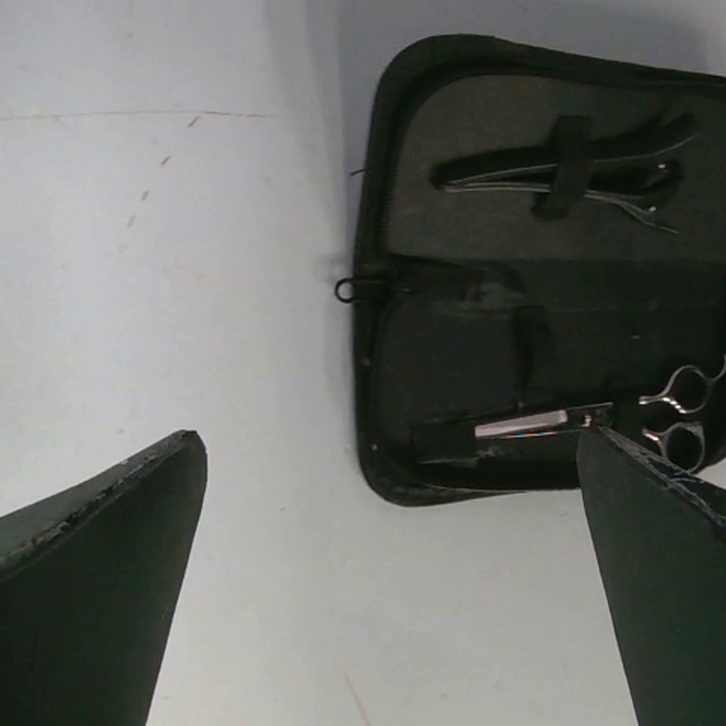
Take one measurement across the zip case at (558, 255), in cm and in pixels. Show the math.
Physical size ≈ 18.4 cm
Edges: (519, 490), (592, 59)
Size in pixels = √((592 - 519)² + (490 - 59)²) = 437 px
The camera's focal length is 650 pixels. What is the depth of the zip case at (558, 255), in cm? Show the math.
Distance from the camera = focal length · physical size / size in pixels = 650 · 18.4 / 437 = 27.4 cm
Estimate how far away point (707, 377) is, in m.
0.337
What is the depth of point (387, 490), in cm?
27.6
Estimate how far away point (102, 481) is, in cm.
10.9
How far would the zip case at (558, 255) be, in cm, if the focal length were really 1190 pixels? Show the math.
Distance from the camera = focal length · physical size / size in pixels = 1190 · 18.4 / 437 = 50.1 cm
